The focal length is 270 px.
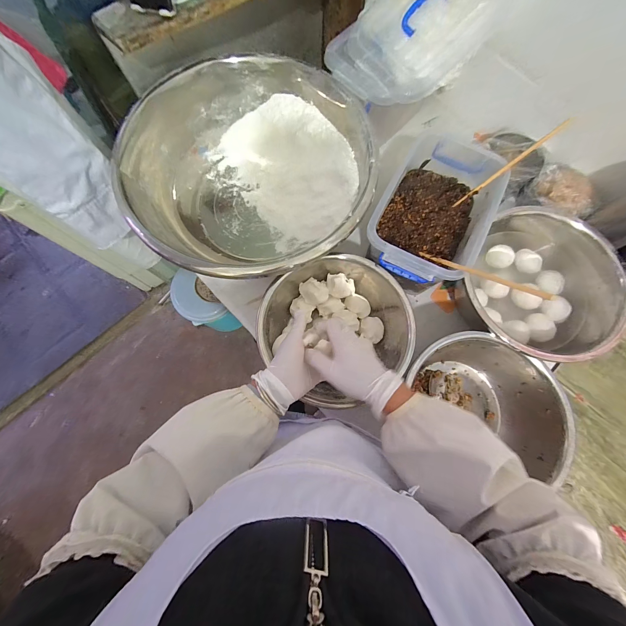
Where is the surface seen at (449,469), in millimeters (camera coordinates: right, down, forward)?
(135, 156, 268)

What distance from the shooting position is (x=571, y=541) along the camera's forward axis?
0.771ft

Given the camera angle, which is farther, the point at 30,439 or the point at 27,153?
the point at 30,439

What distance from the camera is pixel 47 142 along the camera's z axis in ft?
1.463

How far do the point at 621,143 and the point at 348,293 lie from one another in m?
0.676

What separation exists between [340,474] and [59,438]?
1.575 meters

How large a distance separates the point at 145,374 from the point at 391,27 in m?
1.487

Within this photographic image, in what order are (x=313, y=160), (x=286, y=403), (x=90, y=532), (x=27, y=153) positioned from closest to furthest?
(x=90, y=532) → (x=286, y=403) → (x=27, y=153) → (x=313, y=160)

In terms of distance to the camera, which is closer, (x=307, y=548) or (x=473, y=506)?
(x=307, y=548)

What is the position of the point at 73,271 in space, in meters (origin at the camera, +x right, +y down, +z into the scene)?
(-1.168, -0.202, 1.322)

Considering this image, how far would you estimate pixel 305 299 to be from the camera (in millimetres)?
545

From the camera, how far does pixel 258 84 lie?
0.609 metres

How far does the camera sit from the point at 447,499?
0.271 m

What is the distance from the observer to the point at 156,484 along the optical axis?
26.4 centimetres

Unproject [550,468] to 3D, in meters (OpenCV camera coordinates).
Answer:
(0.383, 0.251, 0.436)

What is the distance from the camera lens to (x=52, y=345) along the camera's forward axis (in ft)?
4.164

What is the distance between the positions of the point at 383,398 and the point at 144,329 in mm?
1341

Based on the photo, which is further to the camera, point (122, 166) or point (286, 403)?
point (122, 166)

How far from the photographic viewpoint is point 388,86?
52.9cm

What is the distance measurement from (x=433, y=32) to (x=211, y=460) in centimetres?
79.0

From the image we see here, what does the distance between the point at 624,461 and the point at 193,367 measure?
138.0 centimetres

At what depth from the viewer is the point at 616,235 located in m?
0.521

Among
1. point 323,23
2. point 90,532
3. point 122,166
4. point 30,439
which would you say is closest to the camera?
point 90,532
